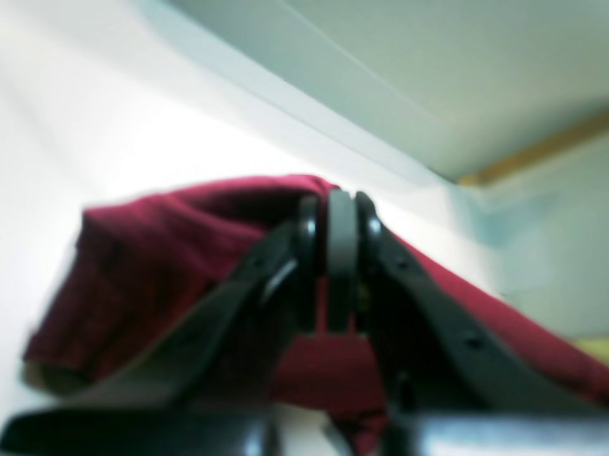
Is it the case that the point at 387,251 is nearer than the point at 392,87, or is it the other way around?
the point at 387,251

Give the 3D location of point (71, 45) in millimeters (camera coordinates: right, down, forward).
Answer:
(-245, -193, 382)

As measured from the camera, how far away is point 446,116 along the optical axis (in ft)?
1.917

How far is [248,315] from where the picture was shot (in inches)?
2.84

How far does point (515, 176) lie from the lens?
0.750 metres

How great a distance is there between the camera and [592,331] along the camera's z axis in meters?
0.600

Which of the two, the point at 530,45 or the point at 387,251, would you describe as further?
the point at 530,45

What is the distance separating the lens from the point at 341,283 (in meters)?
0.098

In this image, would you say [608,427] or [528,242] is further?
[528,242]

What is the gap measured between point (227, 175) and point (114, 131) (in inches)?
4.76

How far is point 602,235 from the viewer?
0.611 meters

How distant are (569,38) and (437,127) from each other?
219 millimetres

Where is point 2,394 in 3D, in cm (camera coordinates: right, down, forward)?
(-21.0, 11.7, 25.3)

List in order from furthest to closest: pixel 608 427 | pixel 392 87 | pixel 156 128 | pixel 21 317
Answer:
1. pixel 392 87
2. pixel 156 128
3. pixel 21 317
4. pixel 608 427

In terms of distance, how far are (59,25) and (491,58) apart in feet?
1.773

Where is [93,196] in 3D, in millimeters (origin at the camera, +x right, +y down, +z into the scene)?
(-193, -29, 332)

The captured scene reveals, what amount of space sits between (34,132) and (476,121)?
615 millimetres

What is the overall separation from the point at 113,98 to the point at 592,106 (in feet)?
2.333

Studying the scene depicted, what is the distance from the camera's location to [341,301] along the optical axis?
0.327 ft

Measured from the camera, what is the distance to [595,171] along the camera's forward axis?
633 mm

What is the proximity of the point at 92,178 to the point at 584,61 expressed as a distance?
2.140 feet

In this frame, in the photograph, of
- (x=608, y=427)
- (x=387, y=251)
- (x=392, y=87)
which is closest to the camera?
(x=608, y=427)

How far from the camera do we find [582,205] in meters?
0.641
